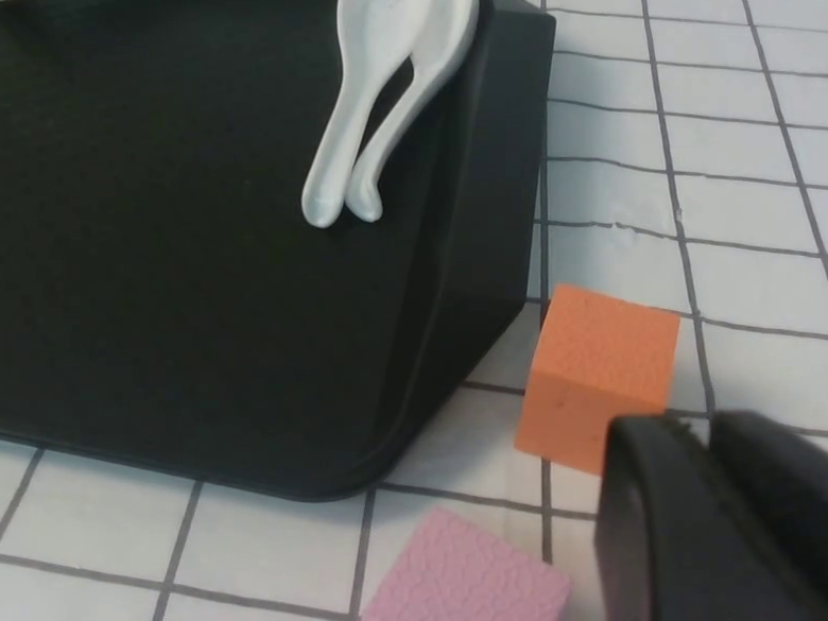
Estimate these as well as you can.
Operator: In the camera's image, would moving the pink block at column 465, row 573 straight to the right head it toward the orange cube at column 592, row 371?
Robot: Yes.
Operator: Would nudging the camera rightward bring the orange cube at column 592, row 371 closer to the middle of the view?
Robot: Yes.
